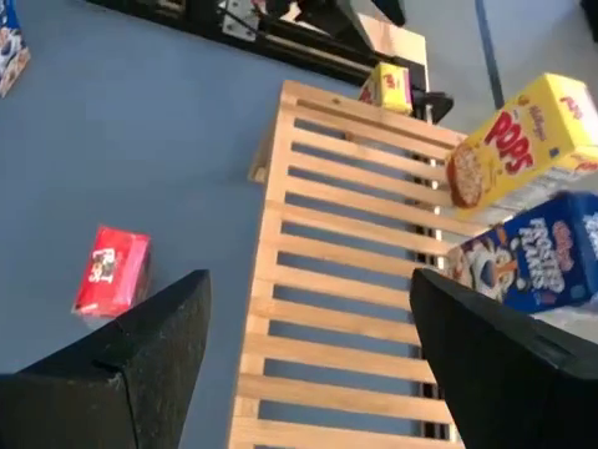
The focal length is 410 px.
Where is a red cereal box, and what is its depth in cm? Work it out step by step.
Location: (115, 282)
Endpoints: (105, 316), (129, 232)
Size in the image = √((129 − 105)² + (316 − 232)²) = 87 px
True size ≈ 7.0 cm
Depth = focal length × true size ÷ size in the image = 410 × 7.0 ÷ 87 = 33.0 cm
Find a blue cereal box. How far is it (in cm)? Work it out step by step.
Location: (547, 262)
Endpoints: (545, 310), (550, 199)
Size in the image = √((550 − 545)² + (310 − 199)²) = 111 px
True size ≈ 7.3 cm
Depth = focal length × true size ÷ size in the image = 410 × 7.3 ÷ 111 = 27.0 cm
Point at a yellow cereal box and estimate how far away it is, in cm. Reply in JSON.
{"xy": [541, 144], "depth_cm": 30.4}
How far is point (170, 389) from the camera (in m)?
0.077
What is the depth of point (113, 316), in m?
0.315
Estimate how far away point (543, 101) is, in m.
0.305
